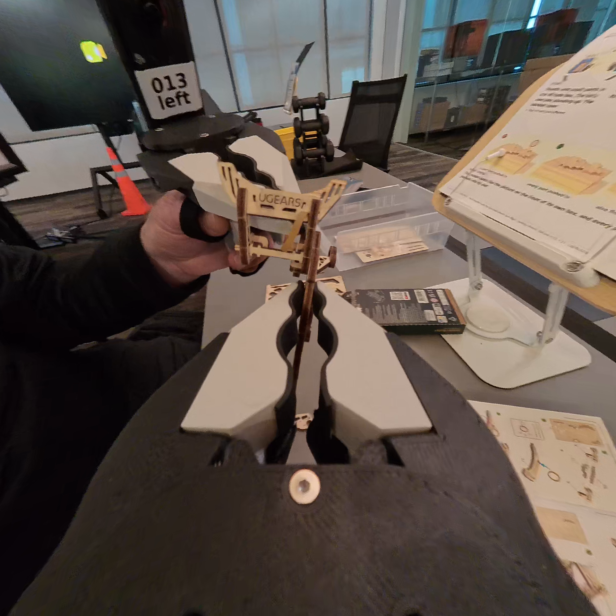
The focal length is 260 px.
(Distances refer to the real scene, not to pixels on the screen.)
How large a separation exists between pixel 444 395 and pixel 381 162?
5.543 feet

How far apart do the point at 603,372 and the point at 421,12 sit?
5.688m

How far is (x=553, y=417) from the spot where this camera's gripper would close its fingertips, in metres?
0.331

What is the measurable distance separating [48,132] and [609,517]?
19.550 feet

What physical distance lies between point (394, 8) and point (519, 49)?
2089 millimetres

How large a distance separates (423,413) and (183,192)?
16.6cm

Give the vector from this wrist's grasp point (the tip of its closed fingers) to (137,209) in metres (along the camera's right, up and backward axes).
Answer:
(-2.091, 1.193, -3.022)

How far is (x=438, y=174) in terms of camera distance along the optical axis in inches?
124.28

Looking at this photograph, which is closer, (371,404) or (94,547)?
(94,547)

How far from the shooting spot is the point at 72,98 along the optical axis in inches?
105.12

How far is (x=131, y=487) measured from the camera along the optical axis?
0.172ft

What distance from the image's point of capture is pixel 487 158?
1.194 feet

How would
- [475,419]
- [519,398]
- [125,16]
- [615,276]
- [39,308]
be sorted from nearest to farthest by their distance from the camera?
[475,419], [125,16], [615,276], [39,308], [519,398]

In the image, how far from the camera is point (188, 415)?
0.217ft

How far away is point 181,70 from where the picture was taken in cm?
17.4

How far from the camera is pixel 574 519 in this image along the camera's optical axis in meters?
0.236

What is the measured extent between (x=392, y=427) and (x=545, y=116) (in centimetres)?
48.2

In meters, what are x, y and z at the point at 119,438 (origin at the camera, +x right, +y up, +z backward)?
(-0.045, -0.031, -0.061)

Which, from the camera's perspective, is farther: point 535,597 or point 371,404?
point 371,404

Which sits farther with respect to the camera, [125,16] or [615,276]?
[615,276]

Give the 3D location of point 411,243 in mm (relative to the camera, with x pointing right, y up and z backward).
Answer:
(248, 155, -619)

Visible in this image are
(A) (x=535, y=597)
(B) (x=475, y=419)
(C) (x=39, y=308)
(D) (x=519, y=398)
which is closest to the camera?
(A) (x=535, y=597)

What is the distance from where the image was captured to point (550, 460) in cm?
26.4

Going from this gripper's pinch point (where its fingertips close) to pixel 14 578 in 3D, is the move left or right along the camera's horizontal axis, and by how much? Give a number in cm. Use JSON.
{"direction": "left", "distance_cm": 26.7}

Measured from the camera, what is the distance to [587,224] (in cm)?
25.5

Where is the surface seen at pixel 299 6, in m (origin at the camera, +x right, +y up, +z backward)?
(-0.121, 4.294, -3.682)

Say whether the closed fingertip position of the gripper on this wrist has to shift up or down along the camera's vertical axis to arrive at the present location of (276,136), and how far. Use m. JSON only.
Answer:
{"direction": "up", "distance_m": 0.103}
